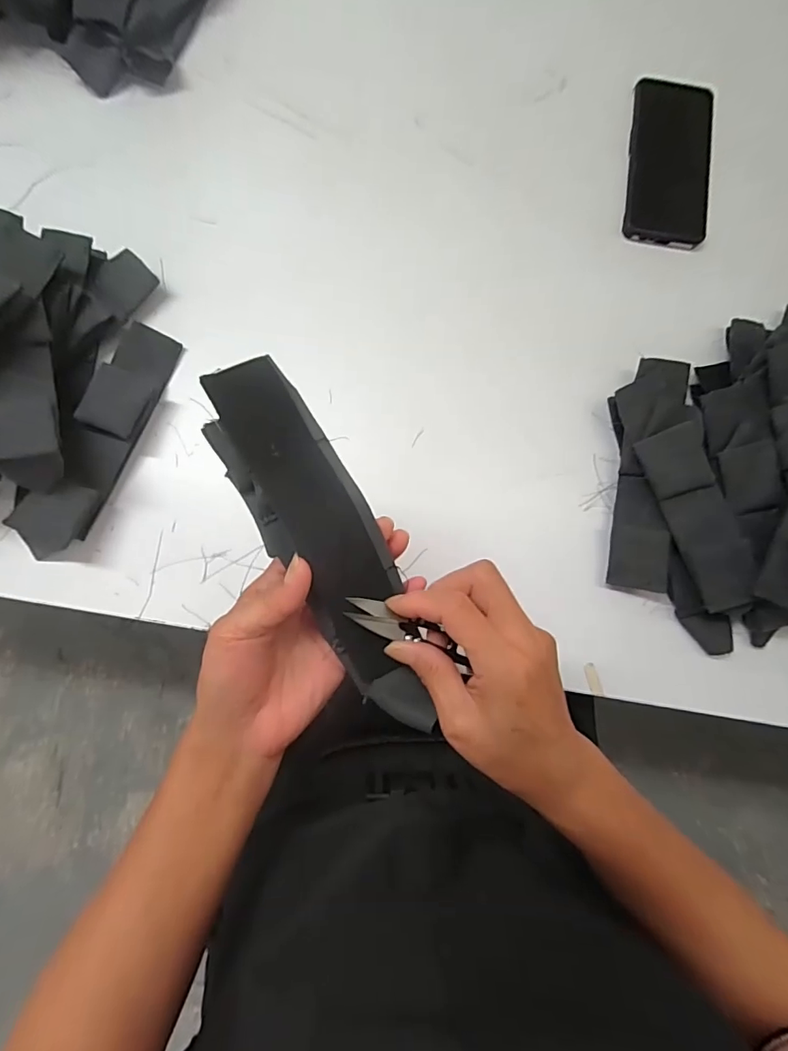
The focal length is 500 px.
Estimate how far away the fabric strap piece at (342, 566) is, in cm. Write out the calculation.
Edges: (226, 368), (435, 732)
True span across the view: about 22.0 cm
Span in the image = sqrt((435 - 226)^2 + (732 - 368)^2) = 420 px
Distance from the camera = focal length * true span / span in the image = 500 * 22.0 / 420 = 26.2 cm
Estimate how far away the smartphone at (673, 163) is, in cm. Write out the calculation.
Edges: (677, 82), (663, 246)
True span across the view: about 16.0 cm
Span in the image = sqrt((677 - 663)^2 + (246 - 82)^2) = 165 px
Distance from the camera = focal length * true span / span in the image = 500 * 16.0 / 165 = 48.5 cm
